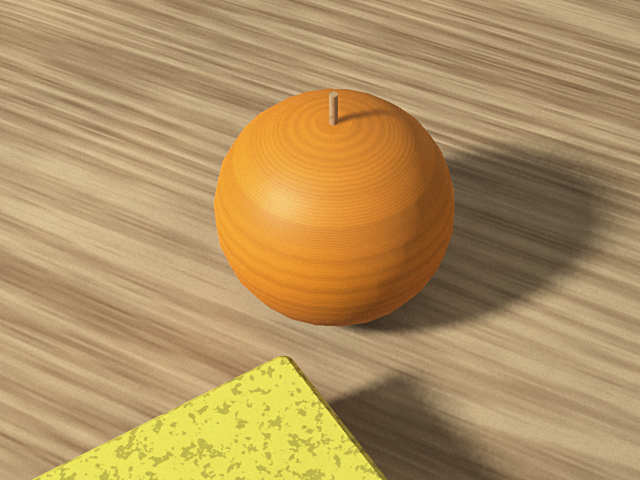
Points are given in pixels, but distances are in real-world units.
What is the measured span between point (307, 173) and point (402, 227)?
30 mm

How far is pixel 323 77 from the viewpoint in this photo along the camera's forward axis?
0.452 meters

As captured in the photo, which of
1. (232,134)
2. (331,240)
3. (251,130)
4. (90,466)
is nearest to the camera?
(90,466)

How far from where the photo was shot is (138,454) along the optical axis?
29.5 cm

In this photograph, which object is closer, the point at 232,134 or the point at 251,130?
the point at 251,130

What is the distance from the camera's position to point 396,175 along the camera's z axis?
32.3cm

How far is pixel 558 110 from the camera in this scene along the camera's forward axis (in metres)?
0.436

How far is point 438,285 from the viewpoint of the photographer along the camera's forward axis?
37.6 centimetres

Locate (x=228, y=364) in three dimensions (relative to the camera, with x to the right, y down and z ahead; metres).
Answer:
(-0.028, 0.038, 0.355)

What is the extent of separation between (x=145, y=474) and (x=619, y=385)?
14.5 centimetres

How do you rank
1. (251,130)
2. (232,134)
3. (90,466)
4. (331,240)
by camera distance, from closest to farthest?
(90,466)
(331,240)
(251,130)
(232,134)

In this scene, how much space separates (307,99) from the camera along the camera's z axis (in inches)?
13.40

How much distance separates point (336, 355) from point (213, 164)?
9.8cm

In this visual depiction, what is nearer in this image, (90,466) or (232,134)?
(90,466)

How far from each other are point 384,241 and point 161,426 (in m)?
0.079

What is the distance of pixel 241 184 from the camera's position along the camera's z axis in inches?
13.00

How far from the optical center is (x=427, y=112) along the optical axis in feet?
1.431

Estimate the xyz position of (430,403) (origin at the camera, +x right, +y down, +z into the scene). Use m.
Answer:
(0.033, 0.048, 0.343)

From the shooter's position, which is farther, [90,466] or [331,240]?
[331,240]

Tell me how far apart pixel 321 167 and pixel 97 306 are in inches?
3.82

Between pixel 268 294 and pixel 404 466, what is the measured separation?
6.2 centimetres

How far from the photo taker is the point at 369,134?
0.328m

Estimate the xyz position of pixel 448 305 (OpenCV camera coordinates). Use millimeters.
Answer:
(41, 21, 370)
